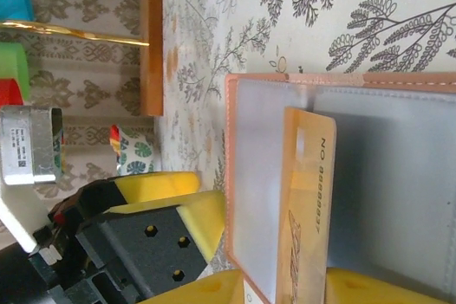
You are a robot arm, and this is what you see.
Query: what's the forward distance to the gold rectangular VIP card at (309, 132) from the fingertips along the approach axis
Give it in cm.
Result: 2.1 centimeters in the pointing direction.
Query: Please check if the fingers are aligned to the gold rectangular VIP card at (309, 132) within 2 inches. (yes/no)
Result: Yes
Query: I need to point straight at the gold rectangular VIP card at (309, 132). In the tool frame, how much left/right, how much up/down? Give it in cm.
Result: The gripper should go 0.8 centimeters right and 3.7 centimeters up.
